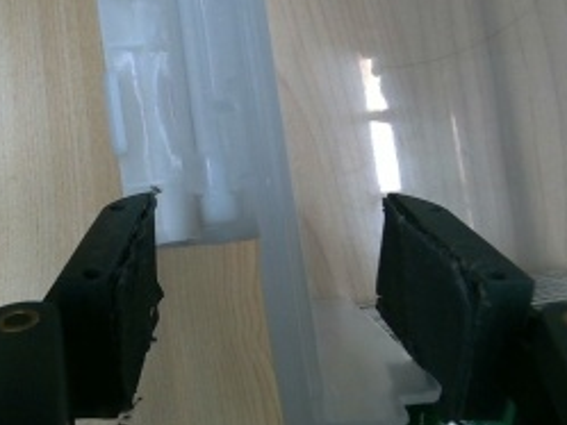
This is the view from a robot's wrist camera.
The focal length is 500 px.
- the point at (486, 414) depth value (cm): 7
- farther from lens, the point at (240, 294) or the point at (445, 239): point at (240, 294)
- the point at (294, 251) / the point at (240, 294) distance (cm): 10
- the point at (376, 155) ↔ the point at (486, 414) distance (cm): 11
